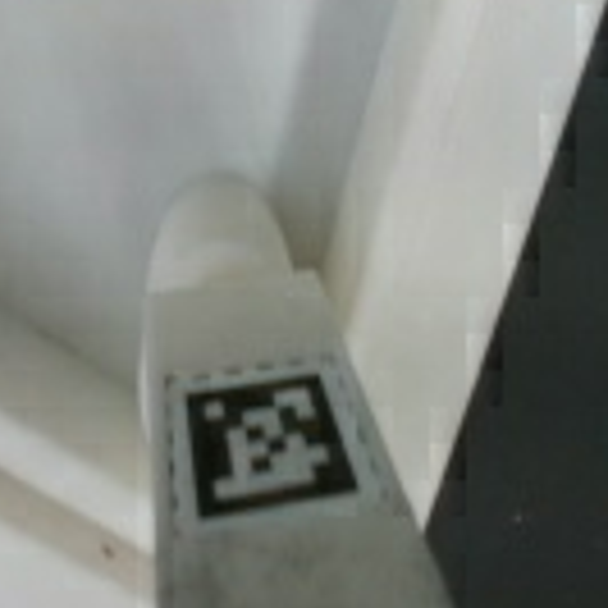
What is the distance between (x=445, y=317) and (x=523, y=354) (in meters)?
0.05

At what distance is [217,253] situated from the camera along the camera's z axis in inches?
5.48

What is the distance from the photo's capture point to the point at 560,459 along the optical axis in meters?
0.19

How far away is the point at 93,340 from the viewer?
16.3 centimetres

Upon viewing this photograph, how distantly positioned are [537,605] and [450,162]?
3.60 inches

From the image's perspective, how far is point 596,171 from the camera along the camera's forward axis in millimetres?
173

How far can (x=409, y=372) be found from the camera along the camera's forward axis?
0.14m

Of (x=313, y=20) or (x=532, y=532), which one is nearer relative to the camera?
(x=313, y=20)

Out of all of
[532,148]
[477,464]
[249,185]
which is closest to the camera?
[532,148]

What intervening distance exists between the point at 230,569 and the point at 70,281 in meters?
0.10

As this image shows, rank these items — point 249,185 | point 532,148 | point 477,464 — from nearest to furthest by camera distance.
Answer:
1. point 532,148
2. point 249,185
3. point 477,464

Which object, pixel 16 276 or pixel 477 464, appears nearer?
pixel 16 276

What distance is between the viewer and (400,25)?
15.1cm

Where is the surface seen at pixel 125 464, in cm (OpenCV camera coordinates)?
(-3.8, 1.9, 15.1)

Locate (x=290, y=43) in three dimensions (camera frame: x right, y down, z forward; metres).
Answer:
(-0.003, -0.031, 0.156)

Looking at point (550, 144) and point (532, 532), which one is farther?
point (532, 532)

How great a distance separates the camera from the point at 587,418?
0.19 meters

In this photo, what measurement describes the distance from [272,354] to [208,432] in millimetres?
14

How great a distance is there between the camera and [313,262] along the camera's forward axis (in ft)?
0.55

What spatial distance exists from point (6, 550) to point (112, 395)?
0.101 ft

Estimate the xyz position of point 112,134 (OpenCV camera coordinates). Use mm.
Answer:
(-41, -21, 154)

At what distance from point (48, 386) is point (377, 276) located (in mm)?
72

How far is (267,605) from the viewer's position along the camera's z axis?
0.241 feet
